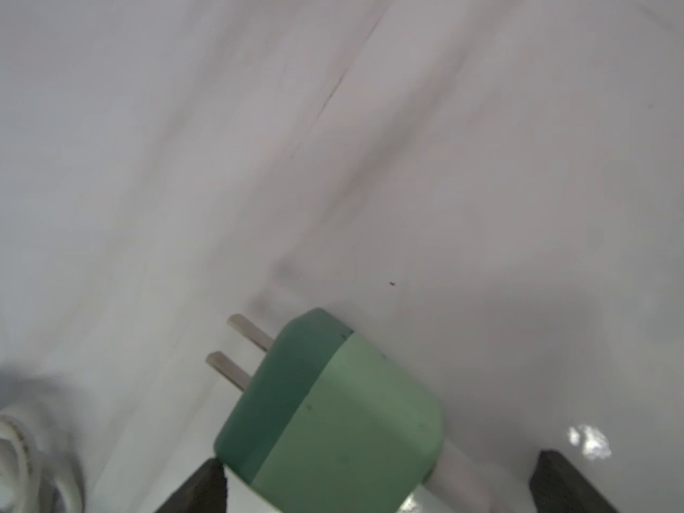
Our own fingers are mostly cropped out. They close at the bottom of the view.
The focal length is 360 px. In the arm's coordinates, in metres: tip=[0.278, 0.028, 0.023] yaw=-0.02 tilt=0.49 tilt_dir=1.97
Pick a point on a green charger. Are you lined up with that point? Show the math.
Green charger: at (329, 433)
Going straight down, the gripper lands at: (371, 484)
Error right in the picture ≈ -0.006 m
Error up in the picture ≈ 0.019 m
Picture right, in the arm's axes = (cos(yaw), sin(yaw)) = (cos(-0.02), sin(-0.02)) = (1.000, -0.020)
Picture up, in the arm's axes = (-sin(yaw), cos(yaw)) = (0.020, 1.000)
Move = error right * picture right + error up * picture up = -0.006 * (1.000, -0.020) + 0.019 * (0.020, 1.000) = (-0.006, 0.019) m
New position = tip + move = (0.278, 0.028) + (-0.006, 0.019) = (0.272, 0.047) m
Length of the move = sqrt((-0.006)^2 + 0.019^2) = 0.01992 m
Lined up (within 0.02 m)? 0.01992 < 0.02, so yes
